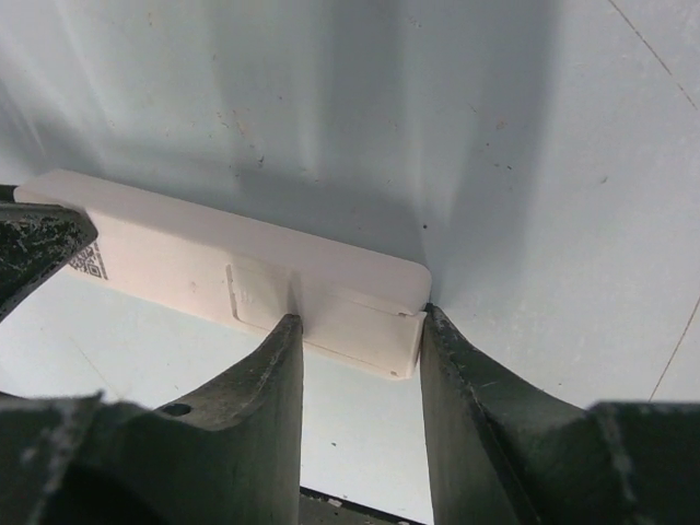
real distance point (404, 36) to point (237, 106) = 4.7 cm
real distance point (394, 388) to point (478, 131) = 9.3 cm
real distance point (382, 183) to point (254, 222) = 4.2 cm
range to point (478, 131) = 10.4 cm
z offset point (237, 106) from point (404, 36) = 2.2 cm
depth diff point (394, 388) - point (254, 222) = 2.2 cm
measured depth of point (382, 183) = 11.9 cm
